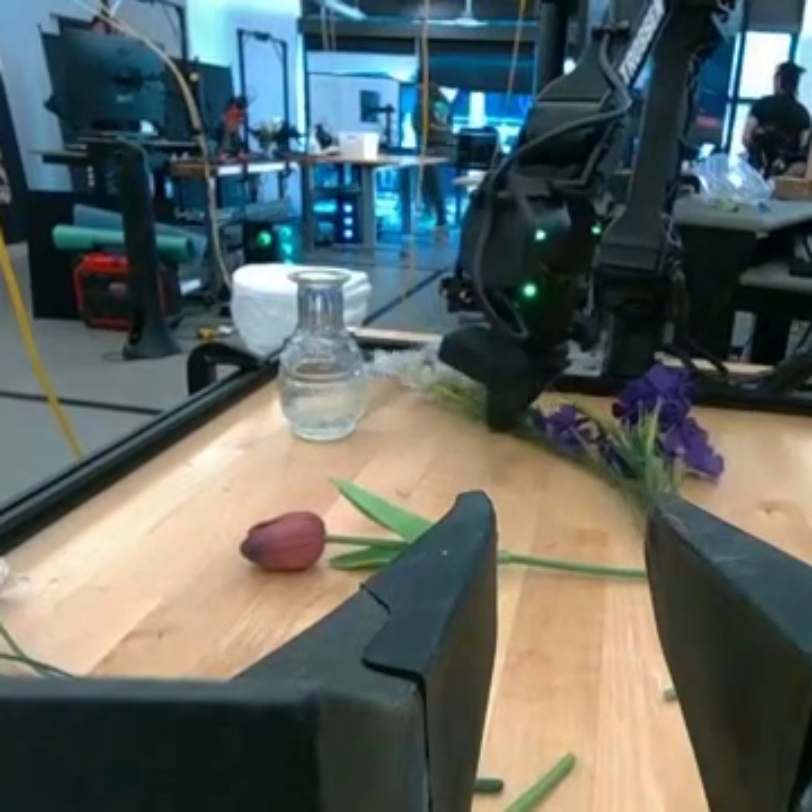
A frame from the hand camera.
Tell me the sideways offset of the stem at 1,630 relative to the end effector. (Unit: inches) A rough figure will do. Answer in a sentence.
The off-center distance of the stem at 1,630 from the gripper centerline is 10 in left.
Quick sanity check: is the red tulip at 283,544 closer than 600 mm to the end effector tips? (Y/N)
Y.
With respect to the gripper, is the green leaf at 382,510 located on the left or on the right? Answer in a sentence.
To line up with the green leaf at 382,510, the gripper must shift left.
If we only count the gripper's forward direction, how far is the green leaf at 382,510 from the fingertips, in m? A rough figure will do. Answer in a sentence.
The fingertips would draw even with the green leaf at 382,510 after a forward move of 0.34 m.
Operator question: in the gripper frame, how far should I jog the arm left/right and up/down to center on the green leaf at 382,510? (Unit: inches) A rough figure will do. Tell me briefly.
Shift 4 in left and 7 in down.
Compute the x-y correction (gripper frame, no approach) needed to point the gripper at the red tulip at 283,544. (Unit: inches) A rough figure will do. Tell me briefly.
Move the gripper 5 in left and 6 in down.
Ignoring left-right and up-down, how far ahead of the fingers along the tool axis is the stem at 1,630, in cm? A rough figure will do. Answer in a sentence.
The forward offset of the stem at 1,630 from the gripper's fingertips along the tool axis is 20 cm.
